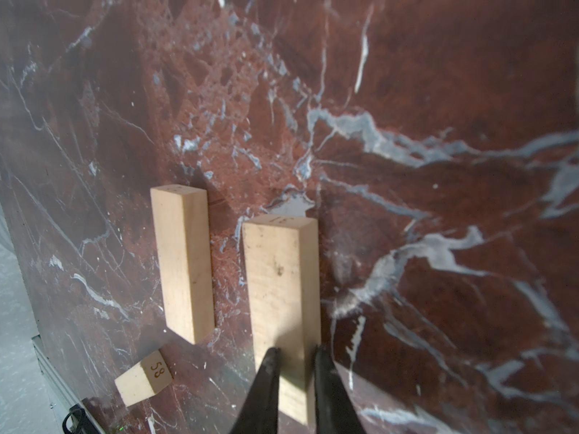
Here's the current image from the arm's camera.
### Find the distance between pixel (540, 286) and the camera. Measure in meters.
about 0.059m

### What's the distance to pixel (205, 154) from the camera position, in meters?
about 0.115m

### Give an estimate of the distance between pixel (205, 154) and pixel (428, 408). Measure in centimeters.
about 12.8cm

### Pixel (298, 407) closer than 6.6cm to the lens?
no

